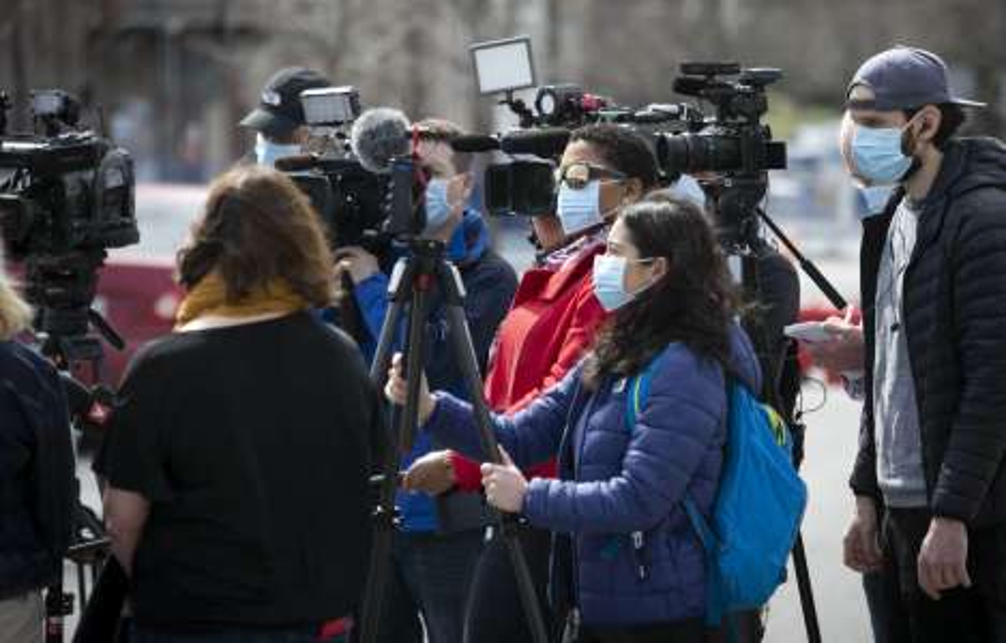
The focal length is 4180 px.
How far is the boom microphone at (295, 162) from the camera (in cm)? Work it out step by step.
Edge pixels: (274, 166), (317, 160)
True size across the line of sight ≈ 11.8 cm
Size in the image = sqrt((317 - 274)^2 + (166 - 160)^2) = 43 px
Distance = focal length * true size / size in the image = 4180 * 11.8 / 43 = 1147.1 cm
